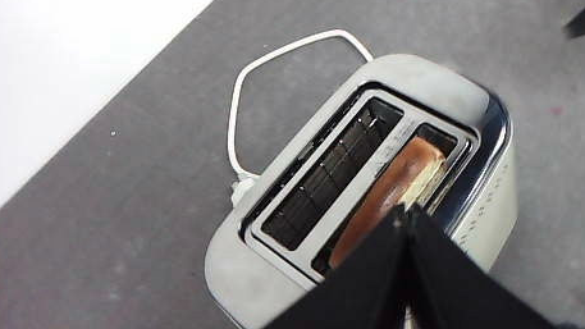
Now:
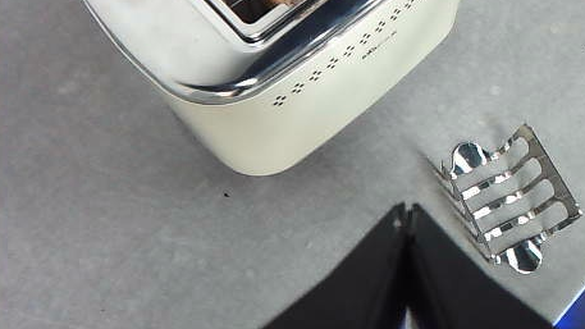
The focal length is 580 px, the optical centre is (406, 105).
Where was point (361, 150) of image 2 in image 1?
out of view
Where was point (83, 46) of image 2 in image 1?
[212, 314]
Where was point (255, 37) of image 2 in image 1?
hidden
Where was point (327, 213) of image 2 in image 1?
out of view
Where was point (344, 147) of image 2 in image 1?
out of view
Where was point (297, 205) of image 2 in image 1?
out of view
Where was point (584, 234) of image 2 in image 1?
out of view
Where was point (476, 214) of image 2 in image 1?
out of view
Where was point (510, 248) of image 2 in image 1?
out of view
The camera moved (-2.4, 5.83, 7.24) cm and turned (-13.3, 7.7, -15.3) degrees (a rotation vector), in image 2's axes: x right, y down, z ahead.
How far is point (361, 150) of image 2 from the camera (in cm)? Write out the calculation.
Match in image 1: out of view, so can't triangulate
Depth by eye ≈ 49.2 cm
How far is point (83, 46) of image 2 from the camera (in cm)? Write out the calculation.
Match in image 1: (212, 314)
Lens distortion: small
Corrected for the turn = (212, 314) rotated by (13.3, -7.7, 15.3) degrees = (100, 112)
Parallax in y = 112 - 46 = 66 px
Pixels from centre = 112 - 105 = 7 px
Depth = (focal length * move down - pixels from centre * move ahead) / parallax = (580 * 5.83 - 7 * 7.24) / 66 = (3381.4 - 50.68) / 66 = 3330.72 / 66 = 50.5 cm
